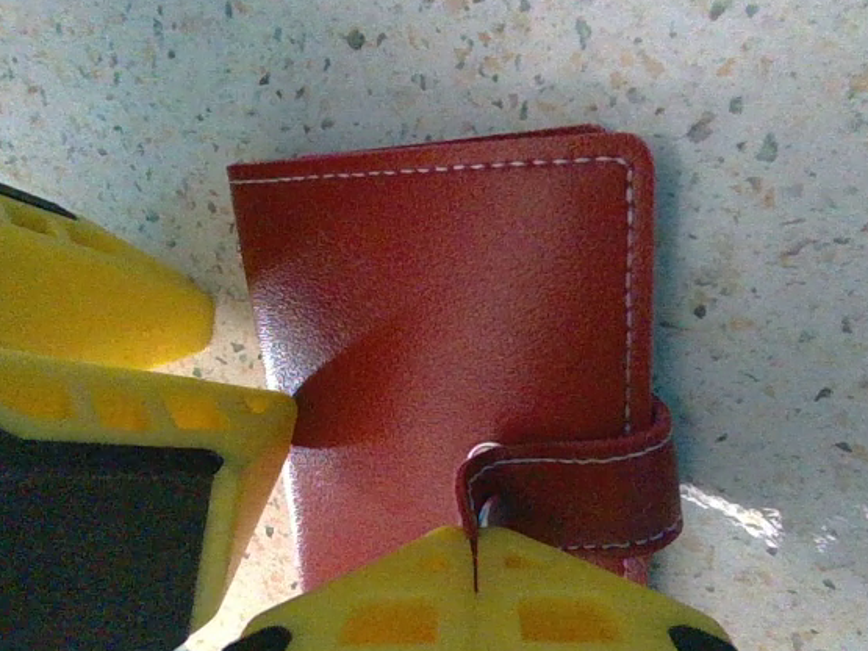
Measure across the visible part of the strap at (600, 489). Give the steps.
True size: about 3.4 cm
Edges: (465, 526), (676, 469)
Size in the image = sqrt((676 - 465)^2 + (526 - 469)^2) = 219 px
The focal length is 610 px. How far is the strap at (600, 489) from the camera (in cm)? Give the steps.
Depth = focal length * true size / size in the image = 610 * 3.4 / 219 = 9.5 cm
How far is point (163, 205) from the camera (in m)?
0.14
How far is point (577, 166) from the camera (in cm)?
8.5
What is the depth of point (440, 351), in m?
0.10
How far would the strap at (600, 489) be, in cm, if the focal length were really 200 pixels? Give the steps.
Depth = focal length * true size / size in the image = 200 * 3.4 / 219 = 3.1 cm
